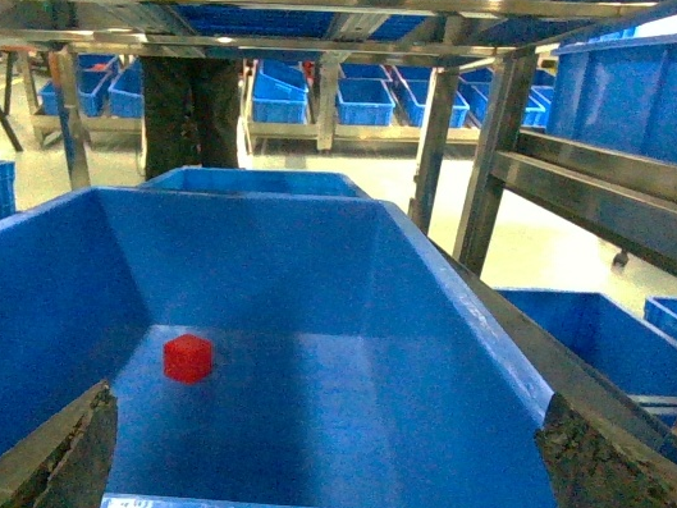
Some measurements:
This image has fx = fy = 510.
What's the range from the camera to the large blue crate at pixel (330, 444) (cm)?
Approx. 43.8 cm
My fingers vs the red block at pixel (188, 353): how far apart, left to right (cm)?
Left 11.0 cm
Which direction along the image's vertical axis must the gripper shift to point at the large blue crate at pixel (330, 444)?
Down
How far should the end effector advance along its axis to be level with the red block at pixel (188, 353) (cm)?
Approx. 32.4 cm
